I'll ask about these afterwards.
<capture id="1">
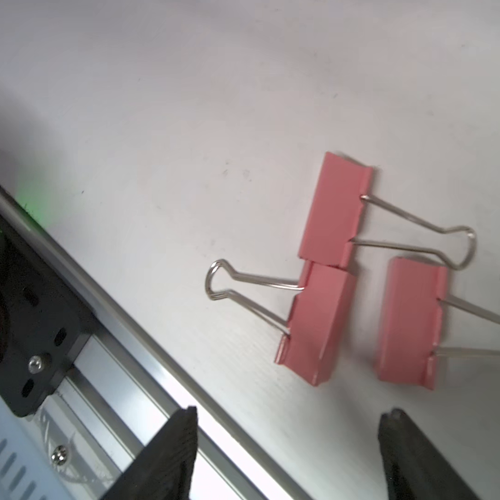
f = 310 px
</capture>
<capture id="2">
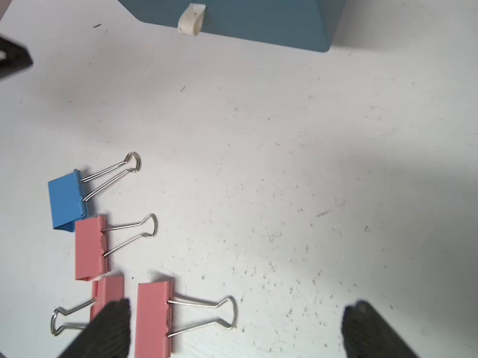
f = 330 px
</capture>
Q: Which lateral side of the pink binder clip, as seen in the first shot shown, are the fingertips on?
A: left
